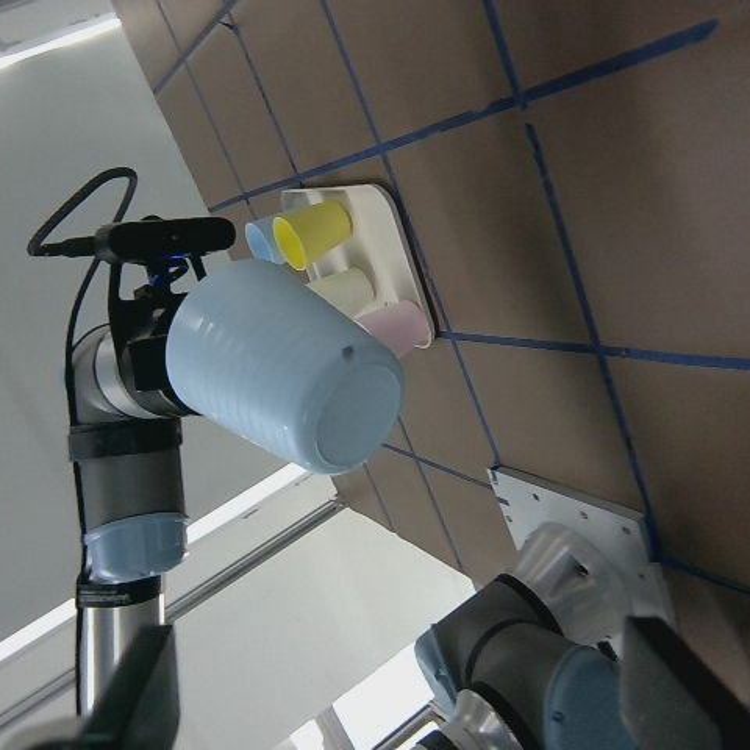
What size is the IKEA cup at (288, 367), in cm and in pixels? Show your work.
Physical size ≈ 12.3 cm
Edge pixels: (180, 306), (391, 425)
Apparent size = √((391 - 180)² + (425 - 306)²) = 242 px
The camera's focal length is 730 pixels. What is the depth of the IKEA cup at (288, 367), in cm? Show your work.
Depth = focal length × physical size / apparent size = 730 × 12.3 / 242 = 37.1 cm
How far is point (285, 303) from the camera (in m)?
0.355
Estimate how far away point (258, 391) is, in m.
0.338
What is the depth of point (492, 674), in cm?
70.7
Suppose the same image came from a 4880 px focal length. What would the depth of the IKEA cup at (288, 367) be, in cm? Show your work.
Depth = focal length × physical size / apparent size = 4880 × 12.3 / 242 = 248.0 cm
